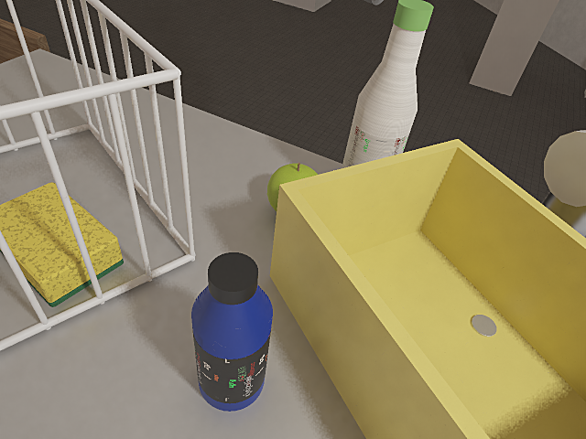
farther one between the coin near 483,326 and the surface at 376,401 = coin near 483,326
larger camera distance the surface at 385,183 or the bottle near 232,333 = surface at 385,183
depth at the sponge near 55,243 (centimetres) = 39
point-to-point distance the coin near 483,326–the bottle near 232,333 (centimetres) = 27
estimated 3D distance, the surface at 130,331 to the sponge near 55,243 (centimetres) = 11
